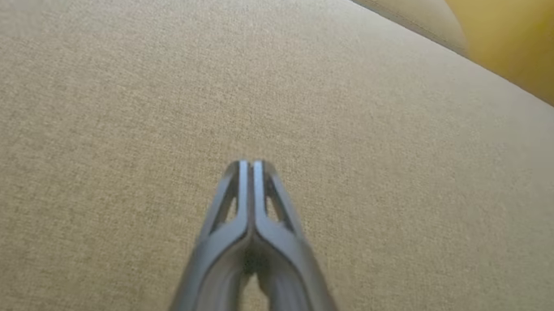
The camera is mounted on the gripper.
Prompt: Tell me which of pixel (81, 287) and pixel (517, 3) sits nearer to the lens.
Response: Pixel (81, 287).

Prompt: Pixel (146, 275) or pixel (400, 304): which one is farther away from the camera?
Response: Pixel (400, 304).

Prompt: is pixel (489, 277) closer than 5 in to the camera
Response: Nope.

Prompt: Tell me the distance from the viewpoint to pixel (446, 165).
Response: 12.5 in.

